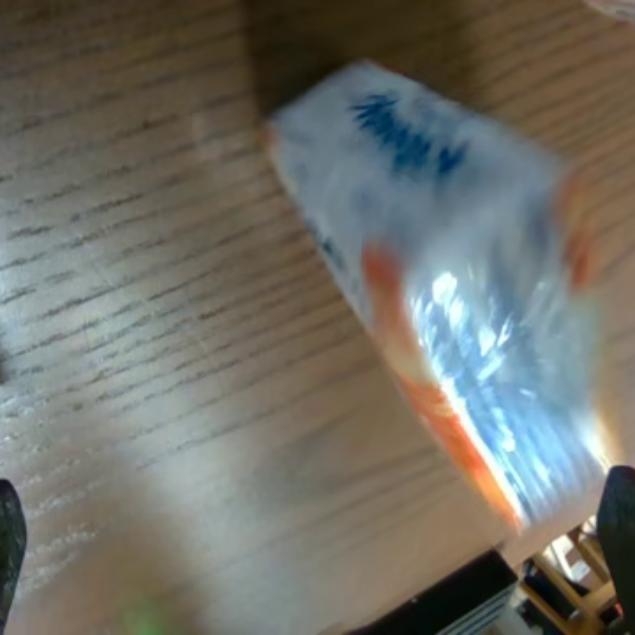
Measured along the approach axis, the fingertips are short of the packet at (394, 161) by 0.5 inches.
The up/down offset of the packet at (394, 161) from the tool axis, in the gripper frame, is 2.2 inches up.
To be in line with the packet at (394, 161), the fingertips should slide 0.5 inches to the right.
